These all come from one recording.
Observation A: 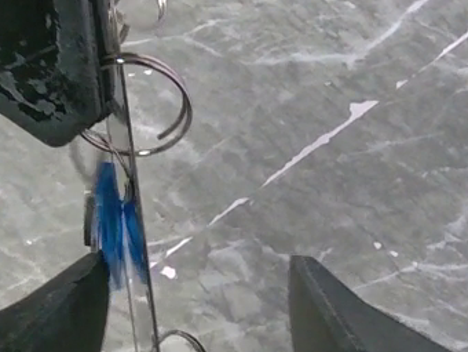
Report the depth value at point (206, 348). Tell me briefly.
Roughly 308 mm from the viewpoint.
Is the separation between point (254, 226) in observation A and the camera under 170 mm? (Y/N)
N
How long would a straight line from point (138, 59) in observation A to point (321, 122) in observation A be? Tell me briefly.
About 120 mm, straight-line.
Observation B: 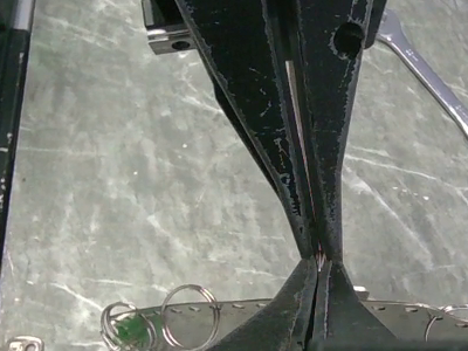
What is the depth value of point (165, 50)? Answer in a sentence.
It's 184 mm away.
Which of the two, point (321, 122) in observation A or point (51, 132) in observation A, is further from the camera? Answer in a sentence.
That's point (321, 122) in observation A.
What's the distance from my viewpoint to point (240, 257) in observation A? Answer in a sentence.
Point (240, 257) in observation A sits about 332 mm away.
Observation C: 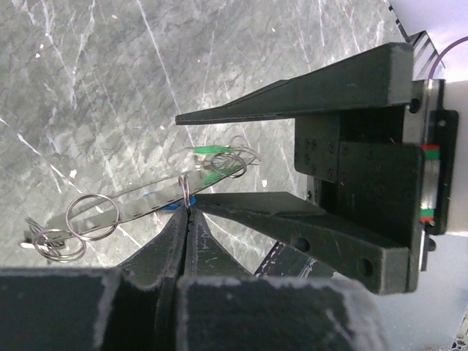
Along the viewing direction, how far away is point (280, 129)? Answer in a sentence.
I'd say 458 mm.
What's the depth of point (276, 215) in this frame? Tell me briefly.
164 mm, roughly.
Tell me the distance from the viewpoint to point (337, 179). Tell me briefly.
Roughly 171 mm.
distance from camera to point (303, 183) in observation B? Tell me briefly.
143 mm from the camera.
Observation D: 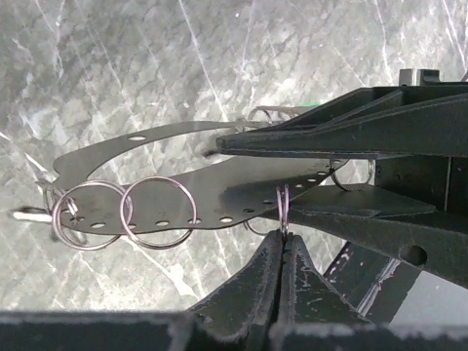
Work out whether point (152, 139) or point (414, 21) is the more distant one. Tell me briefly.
Probably point (414, 21).
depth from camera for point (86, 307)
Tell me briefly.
Approximately 347 mm.
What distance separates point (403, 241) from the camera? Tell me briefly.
Approximately 142 mm.
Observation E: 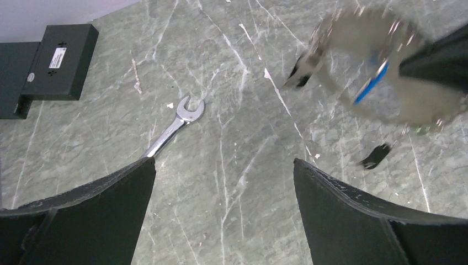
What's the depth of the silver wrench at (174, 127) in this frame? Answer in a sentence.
I'd say 400 mm.
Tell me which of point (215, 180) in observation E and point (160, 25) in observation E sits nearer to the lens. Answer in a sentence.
It looks like point (215, 180) in observation E is nearer.
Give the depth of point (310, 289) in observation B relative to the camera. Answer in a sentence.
I'd estimate 119 mm.
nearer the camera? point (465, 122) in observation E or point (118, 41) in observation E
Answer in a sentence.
The closer one is point (465, 122) in observation E.
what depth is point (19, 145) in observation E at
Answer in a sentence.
I'd estimate 431 mm.
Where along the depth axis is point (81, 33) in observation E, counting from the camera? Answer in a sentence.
That's 468 mm.
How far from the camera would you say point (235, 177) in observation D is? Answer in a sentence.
Point (235, 177) in observation D sits about 183 mm away.
